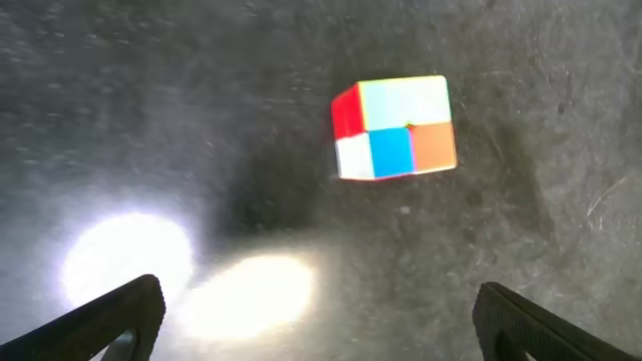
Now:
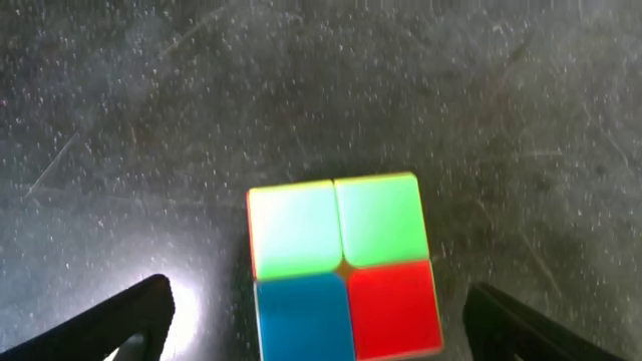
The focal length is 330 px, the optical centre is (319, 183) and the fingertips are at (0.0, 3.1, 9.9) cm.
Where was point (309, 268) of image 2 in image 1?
[392, 125]
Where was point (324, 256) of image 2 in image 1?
[400, 119]
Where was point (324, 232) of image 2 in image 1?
[400, 106]
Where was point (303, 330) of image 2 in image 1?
[391, 156]
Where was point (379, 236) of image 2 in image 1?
[426, 109]
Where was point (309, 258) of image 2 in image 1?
[392, 119]
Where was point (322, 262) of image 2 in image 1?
[399, 122]
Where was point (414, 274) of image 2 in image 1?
[443, 128]
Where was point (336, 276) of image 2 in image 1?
[405, 129]
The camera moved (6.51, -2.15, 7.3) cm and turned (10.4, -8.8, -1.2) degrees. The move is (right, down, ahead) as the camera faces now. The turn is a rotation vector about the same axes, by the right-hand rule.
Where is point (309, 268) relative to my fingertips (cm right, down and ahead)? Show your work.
Same point in image 1: (392, 125)
Lens distortion: small
With the camera's turn undone = (392, 125) rotated by (-10.4, 8.8, 1.2) degrees = (447, 186)
Parallax in x = 447 - 309 = 138 px
Pixels from centre = 447 - 319 = 128 px
Depth = (focal length * move right - pixels from centre * move ahead) / parallax = (330 * 6.51 - 128 * 7.3) / 138 = (2148.3 - 934.4) / 138 = 1213.9 / 138 = 8.8 cm
Right of the camera = (x - centre x) * depth / focal length = (309 - 319) * 8.8 / 330 = -0.3 cm
Down from the camera = (y - centre y) * depth / focal length = (268 - 183) * 8.8 / 330 = 2.3 cm
Offset = (right, down, depth) - fingertips = (-0.3, 2.3, 8.8) - (0.0, 3.1, 9.9) = (-0.3, -0.8, -1.1) cm
Would the fingertips close on that exact spot? maybe
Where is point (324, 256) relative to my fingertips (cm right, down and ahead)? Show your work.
Same point in image 1: (400, 119)
Lens distortion: small
With the camera's turn undone = (400, 119) rotated by (-10.4, 8.8, 1.2) degrees = (455, 180)
Parallax in x = 455 - 324 = 131 px
Pixels from centre = 455 - 319 = 136 px
Depth = (focal length * move right - pixels from centre * move ahead) / parallax = (330 * 6.51 - 136 * 7.3) / 131 = (2148.3 - 992.8) / 131 = 1155.5 / 131 = 8.8 cm
Right of the camera = (x - centre x) * depth / focal length = (324 - 319) * 8.8 / 330 = 0.1 cm
Down from the camera = (y - centre y) * depth / focal length = (256 - 183) * 8.8 / 330 = 1.9 cm
Offset = (right, down, depth) - fingertips = (0.1, 1.9, 8.8) - (0.0, 3.1, 9.9) = (0.1, -1.2, -1.1) cm
Would the fingertips close on that exact spot? maybe
